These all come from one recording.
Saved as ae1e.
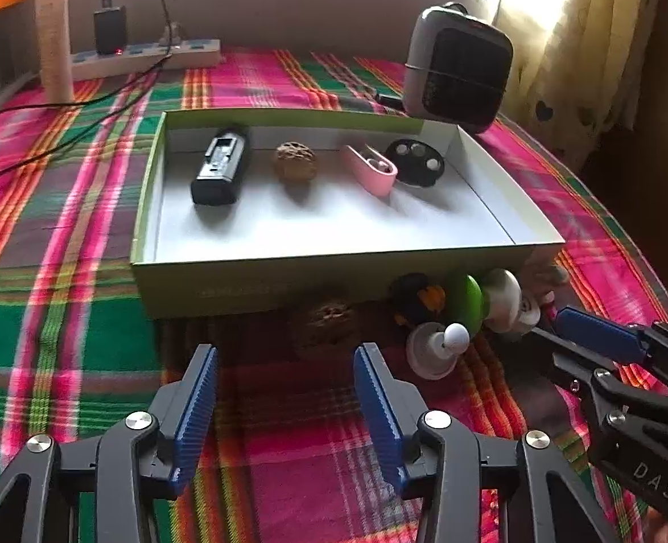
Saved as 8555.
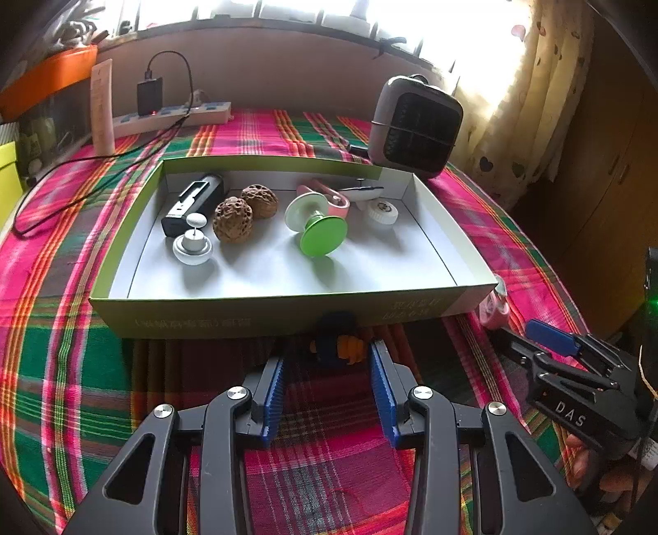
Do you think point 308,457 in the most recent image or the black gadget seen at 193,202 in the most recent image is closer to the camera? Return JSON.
{"answer": "point 308,457 in the most recent image"}

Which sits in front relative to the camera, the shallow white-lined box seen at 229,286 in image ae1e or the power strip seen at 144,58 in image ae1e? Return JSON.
{"answer": "shallow white-lined box"}

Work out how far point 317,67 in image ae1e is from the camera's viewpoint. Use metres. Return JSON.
{"answer_m": 0.442}

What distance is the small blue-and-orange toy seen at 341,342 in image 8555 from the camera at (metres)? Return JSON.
{"answer_m": 0.124}

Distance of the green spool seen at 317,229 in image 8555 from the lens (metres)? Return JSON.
{"answer_m": 0.152}

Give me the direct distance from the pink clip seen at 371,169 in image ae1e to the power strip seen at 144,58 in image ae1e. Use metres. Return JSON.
{"answer_m": 0.342}

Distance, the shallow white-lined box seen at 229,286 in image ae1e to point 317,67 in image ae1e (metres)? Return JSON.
{"answer_m": 0.428}

